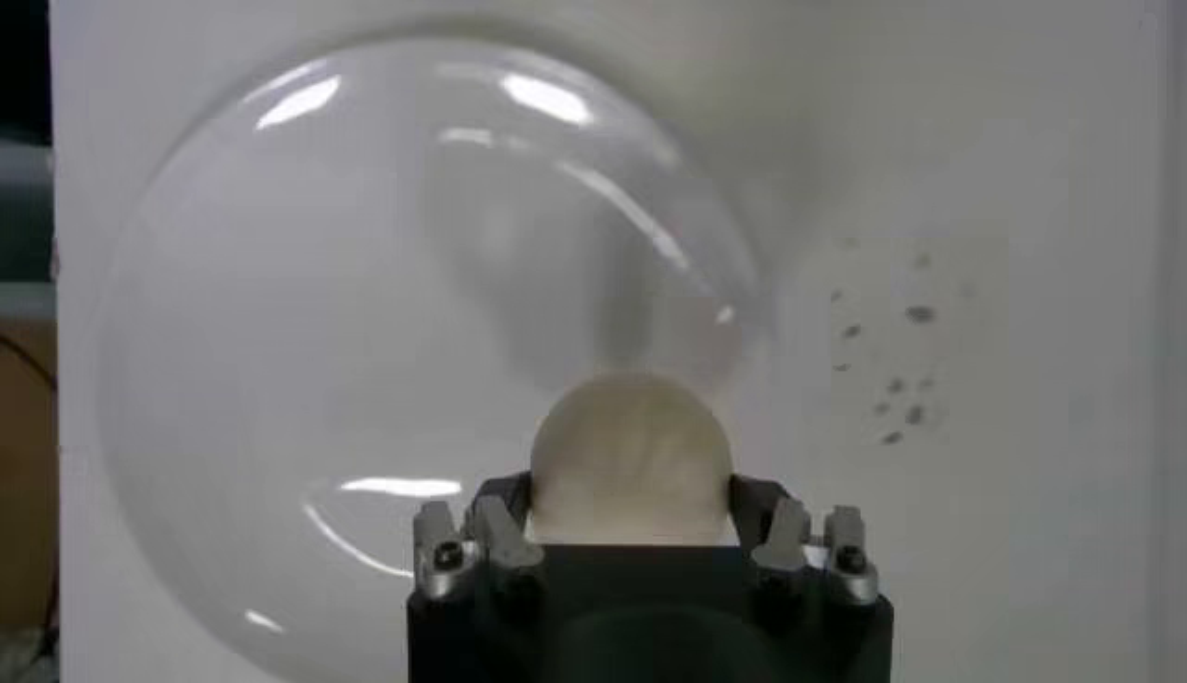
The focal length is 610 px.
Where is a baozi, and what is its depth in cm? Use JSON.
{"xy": [627, 459], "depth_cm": 22.0}
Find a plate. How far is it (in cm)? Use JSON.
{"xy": [297, 333], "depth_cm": 30.2}
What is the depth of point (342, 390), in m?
0.307
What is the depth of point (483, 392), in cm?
31.5
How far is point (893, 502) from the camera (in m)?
0.346
